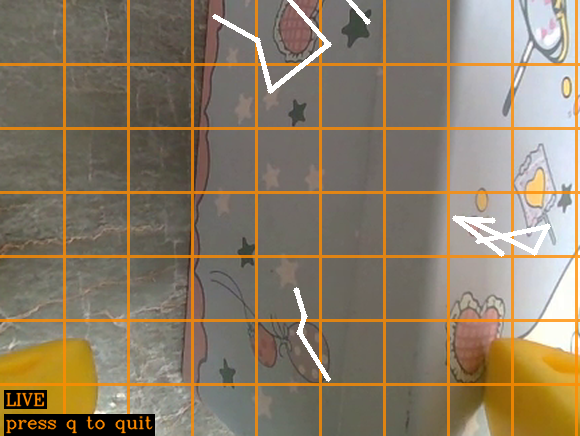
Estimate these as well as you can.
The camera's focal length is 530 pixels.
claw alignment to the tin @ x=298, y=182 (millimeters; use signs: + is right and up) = +2, +26
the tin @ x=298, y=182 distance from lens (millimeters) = 101
